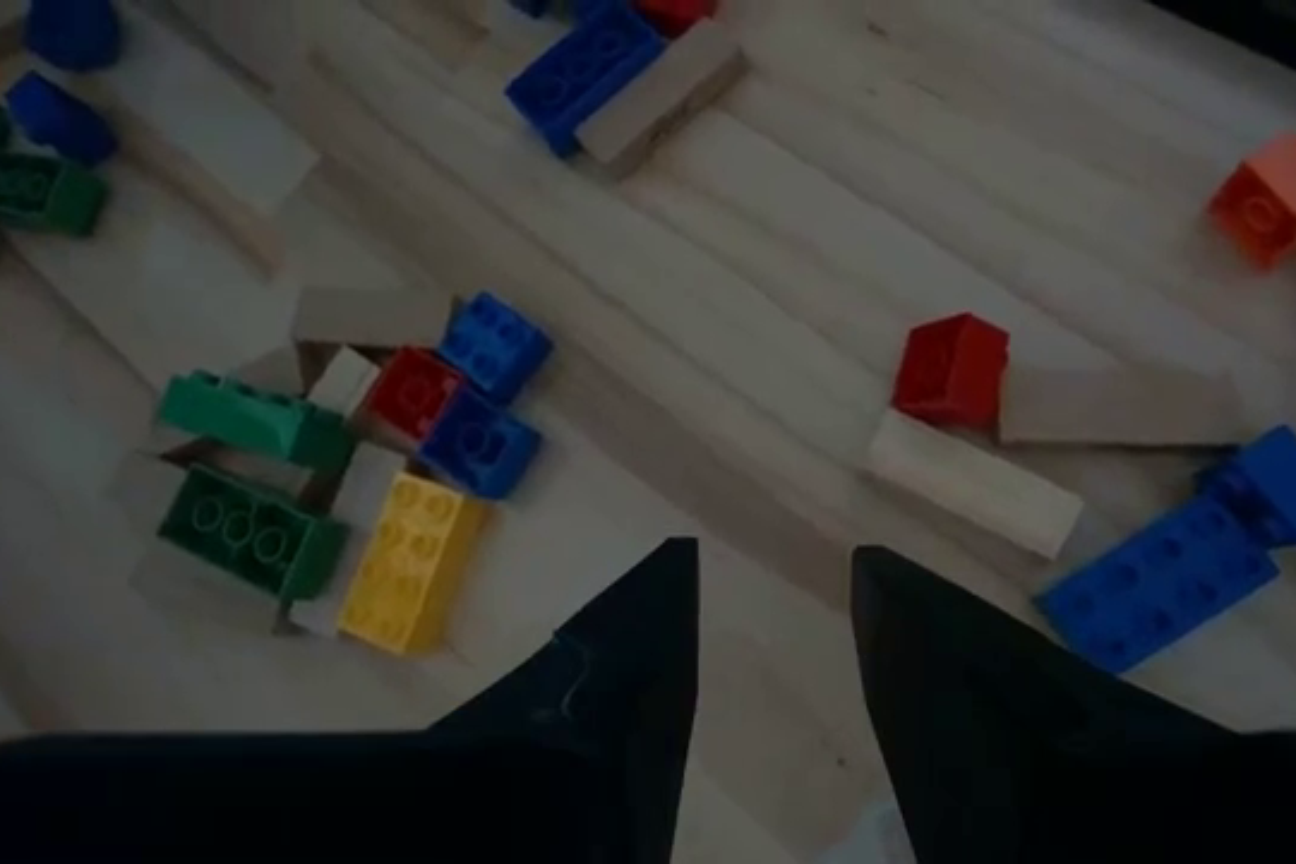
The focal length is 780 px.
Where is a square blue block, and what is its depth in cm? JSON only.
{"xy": [498, 346], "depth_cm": 30.9}
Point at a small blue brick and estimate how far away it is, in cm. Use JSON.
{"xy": [481, 445], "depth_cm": 30.0}
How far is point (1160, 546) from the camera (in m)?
0.248
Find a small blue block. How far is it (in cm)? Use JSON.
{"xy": [1191, 565], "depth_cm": 24.5}
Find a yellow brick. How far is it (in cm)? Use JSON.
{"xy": [428, 526], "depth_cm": 29.7}
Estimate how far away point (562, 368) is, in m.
0.323
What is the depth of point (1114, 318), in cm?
28.6
